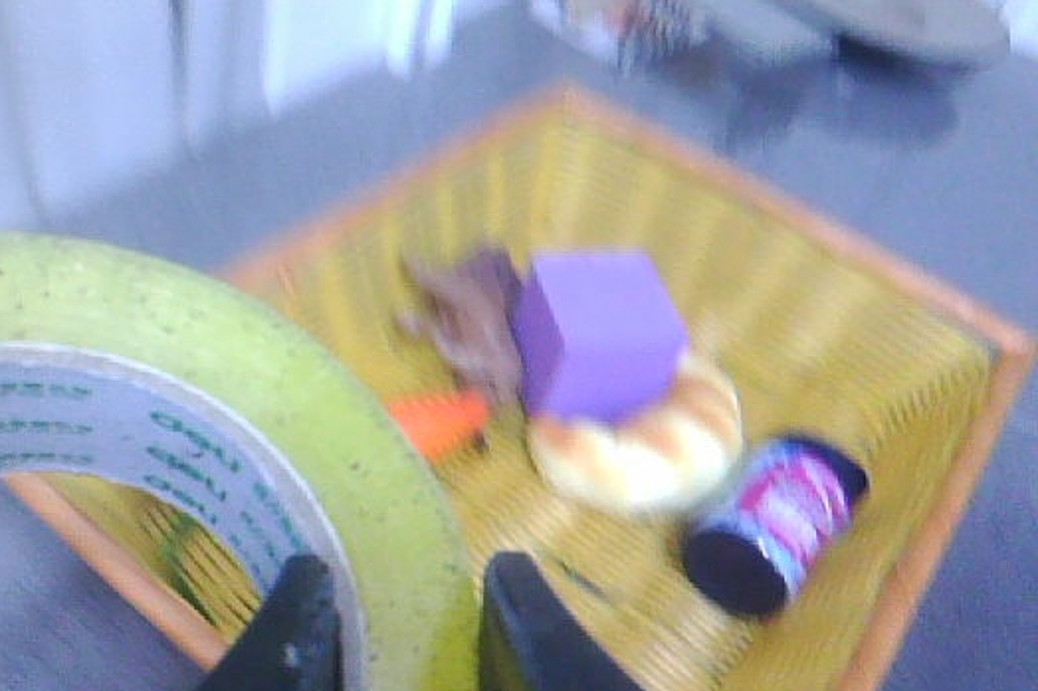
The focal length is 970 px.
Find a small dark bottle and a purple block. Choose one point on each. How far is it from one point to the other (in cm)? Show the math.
Small dark bottle: pixel (753, 545), depth ≈ 39.6 cm
Purple block: pixel (599, 327), depth ≈ 43.6 cm
Difference in the image plane ≈ 10.6 cm
Depth difference = 43.6 − 39.6 = 4.0 cm
Straight-line distance = √(difference in the image plane² + depth difference²) = √(10.6² + 4.0²) = 11.3 cm
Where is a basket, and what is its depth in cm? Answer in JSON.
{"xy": [842, 345], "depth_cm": 50.6}
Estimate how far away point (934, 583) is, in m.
0.46
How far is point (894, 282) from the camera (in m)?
0.48
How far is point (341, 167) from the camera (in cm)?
59.0
